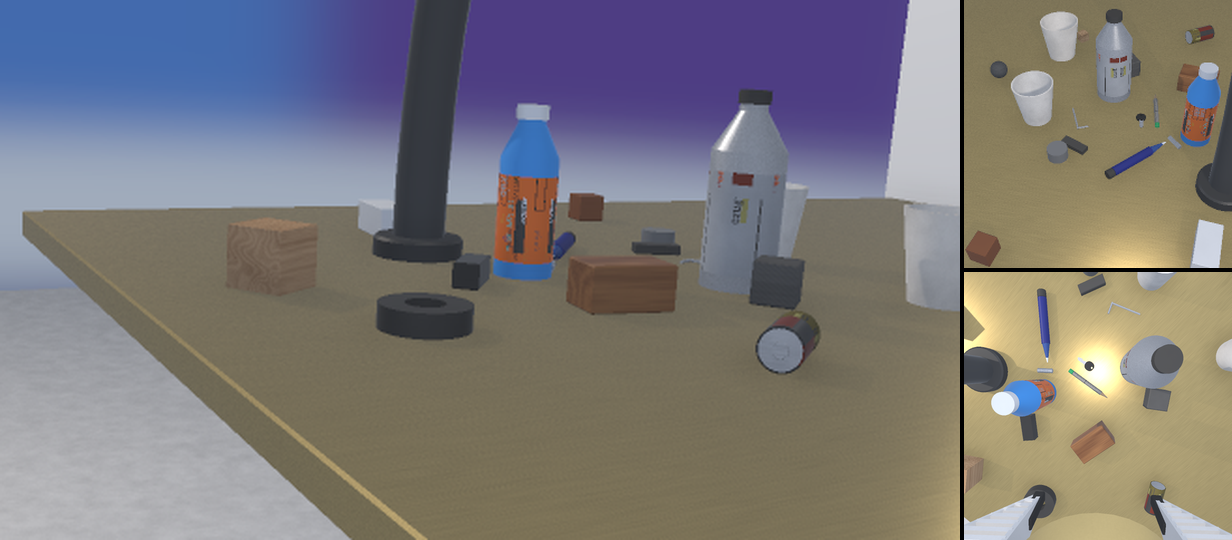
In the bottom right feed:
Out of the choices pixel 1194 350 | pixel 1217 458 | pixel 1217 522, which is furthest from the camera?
pixel 1217 522

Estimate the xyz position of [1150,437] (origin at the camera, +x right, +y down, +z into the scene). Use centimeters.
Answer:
(11.4, 6.9, 39.6)

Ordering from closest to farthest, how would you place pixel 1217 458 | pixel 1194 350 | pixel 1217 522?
1. pixel 1194 350
2. pixel 1217 458
3. pixel 1217 522

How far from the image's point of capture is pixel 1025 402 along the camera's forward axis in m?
0.258

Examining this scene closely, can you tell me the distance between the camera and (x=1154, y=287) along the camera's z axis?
32.9cm

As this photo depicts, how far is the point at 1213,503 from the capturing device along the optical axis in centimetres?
41.7

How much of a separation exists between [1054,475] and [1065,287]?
15.55 inches

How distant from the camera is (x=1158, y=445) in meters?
0.398

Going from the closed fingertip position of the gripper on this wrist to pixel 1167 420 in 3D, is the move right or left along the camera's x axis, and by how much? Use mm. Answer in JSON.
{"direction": "right", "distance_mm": 148}

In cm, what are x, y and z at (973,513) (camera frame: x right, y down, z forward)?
(-30.1, 25.8, 44.1)

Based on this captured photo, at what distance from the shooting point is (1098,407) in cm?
38.8

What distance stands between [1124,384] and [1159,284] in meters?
0.183

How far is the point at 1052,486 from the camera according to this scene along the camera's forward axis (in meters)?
0.423

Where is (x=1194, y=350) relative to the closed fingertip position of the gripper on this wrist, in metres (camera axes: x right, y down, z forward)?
(0.192, -0.179, 0.226)

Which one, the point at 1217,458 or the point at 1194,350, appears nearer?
the point at 1194,350

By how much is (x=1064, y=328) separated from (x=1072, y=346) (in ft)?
0.125

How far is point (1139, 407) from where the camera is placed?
38.5cm

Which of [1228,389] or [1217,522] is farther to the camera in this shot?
[1217,522]

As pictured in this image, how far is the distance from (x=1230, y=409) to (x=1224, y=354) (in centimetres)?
12.2

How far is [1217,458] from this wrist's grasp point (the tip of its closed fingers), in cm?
37.2

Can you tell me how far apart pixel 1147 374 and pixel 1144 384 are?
2.1cm

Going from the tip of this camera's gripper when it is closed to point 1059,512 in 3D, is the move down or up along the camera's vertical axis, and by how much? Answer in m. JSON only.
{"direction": "down", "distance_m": 0.184}

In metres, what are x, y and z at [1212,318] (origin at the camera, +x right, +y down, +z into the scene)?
(0.221, -0.169, 0.352)

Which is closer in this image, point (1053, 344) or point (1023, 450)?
point (1053, 344)

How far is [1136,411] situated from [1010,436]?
0.282m

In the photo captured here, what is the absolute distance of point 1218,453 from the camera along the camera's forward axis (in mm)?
397

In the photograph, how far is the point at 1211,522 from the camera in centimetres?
42.5
